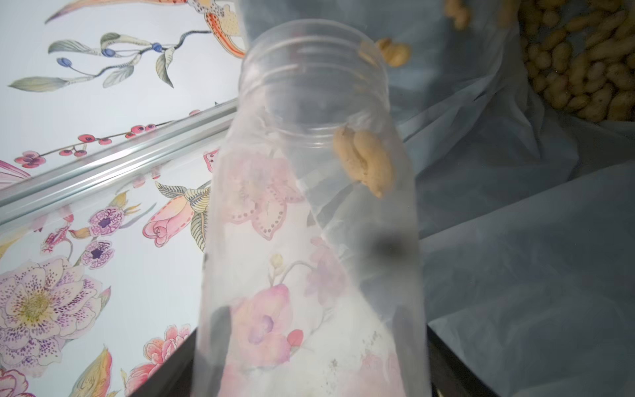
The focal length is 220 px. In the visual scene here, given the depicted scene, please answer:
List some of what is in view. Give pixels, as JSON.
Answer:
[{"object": "clear lidless jar", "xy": [309, 206]}]

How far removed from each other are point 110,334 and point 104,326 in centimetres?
1.3

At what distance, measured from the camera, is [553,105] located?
224 mm

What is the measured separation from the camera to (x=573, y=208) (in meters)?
0.130

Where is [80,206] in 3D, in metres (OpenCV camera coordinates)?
(-0.337, 0.018, 0.320)

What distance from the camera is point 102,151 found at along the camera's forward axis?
0.313 metres

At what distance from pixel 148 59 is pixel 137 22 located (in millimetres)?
39

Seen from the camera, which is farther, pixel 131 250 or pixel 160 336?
pixel 131 250

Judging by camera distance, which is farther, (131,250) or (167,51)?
(131,250)

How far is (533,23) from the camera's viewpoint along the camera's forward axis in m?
0.213

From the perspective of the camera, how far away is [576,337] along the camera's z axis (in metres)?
0.090

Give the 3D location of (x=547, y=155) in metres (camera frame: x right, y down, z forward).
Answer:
(0.195, -0.030, 0.186)

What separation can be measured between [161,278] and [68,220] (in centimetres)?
15.4

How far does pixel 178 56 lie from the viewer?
10.61 inches

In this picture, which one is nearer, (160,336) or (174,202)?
(160,336)

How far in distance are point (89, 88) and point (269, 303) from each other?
0.333m

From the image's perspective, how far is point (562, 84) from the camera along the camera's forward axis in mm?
212

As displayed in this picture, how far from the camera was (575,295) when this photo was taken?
0.102 m
